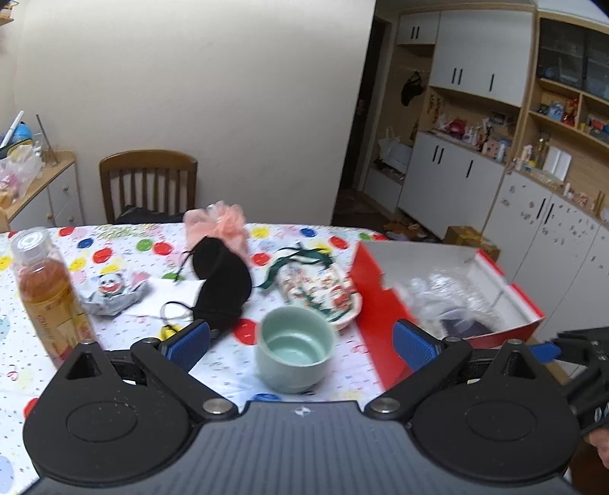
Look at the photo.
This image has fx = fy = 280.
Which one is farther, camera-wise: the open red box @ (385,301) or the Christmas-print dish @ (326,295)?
the Christmas-print dish
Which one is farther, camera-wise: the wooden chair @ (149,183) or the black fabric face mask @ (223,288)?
the wooden chair
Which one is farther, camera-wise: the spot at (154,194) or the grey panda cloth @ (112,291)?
the spot at (154,194)
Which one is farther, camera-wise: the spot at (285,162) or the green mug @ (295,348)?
the spot at (285,162)
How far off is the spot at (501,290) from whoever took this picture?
42.9 cm
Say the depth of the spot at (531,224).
142.7 cm
